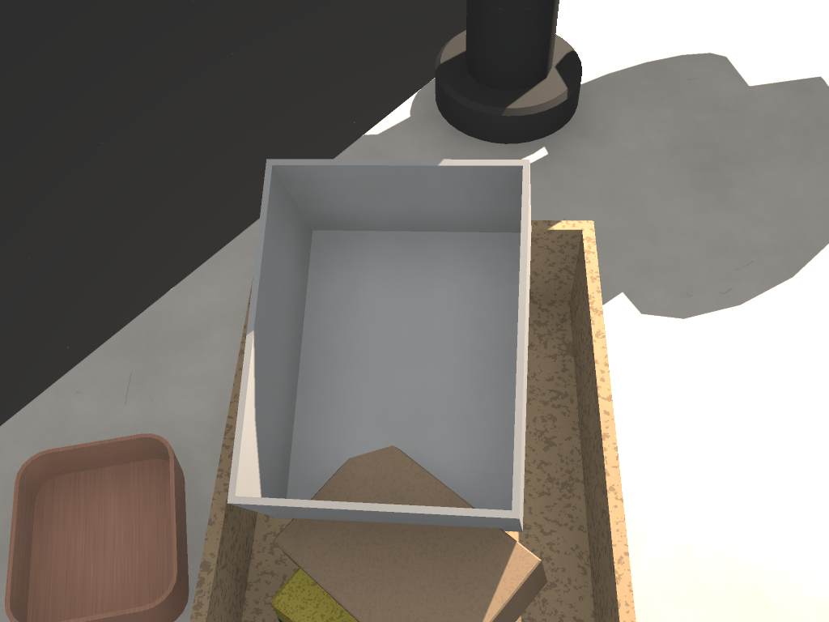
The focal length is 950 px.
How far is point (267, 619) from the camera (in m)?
0.50
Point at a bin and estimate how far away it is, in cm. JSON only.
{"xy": [388, 335], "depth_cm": 50.7}
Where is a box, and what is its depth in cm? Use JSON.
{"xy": [410, 554], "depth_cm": 45.7}
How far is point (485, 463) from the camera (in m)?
0.48
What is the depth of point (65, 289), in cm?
178.7
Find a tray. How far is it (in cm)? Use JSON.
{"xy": [99, 534], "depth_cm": 53.1}
